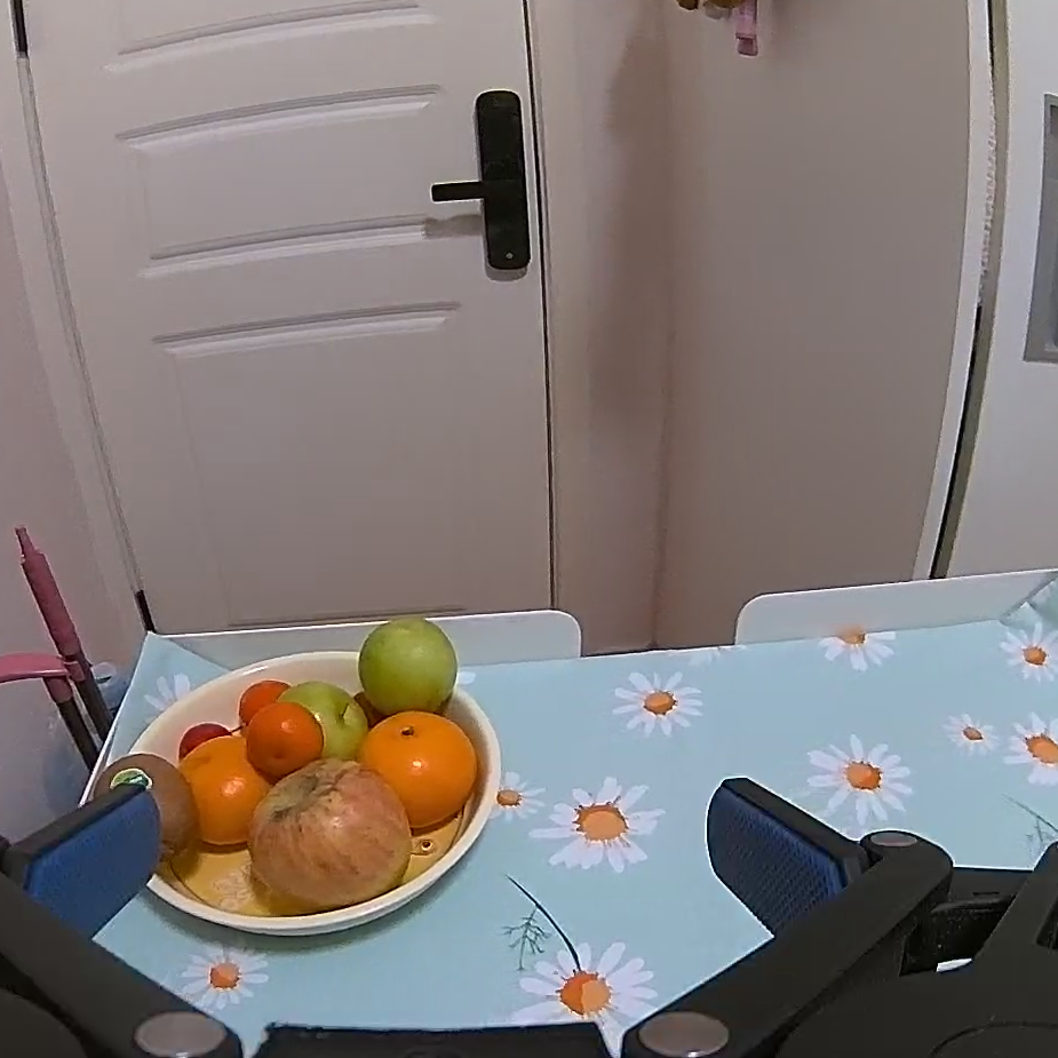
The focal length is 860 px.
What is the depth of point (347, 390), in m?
1.35
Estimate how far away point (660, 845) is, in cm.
41.3
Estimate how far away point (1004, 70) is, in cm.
39.5
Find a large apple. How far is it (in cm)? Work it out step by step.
Position in the image: (344, 724)
Edge pixels: (304, 683), (356, 750)
Span in pixels = sqrt((356 - 304)**2 + (750 - 683)**2) = 85 px
Real span ~ 4.6 cm
Depth = focal length * real span / span in pixels = 860 * 4.6 / 85 = 46.5 cm
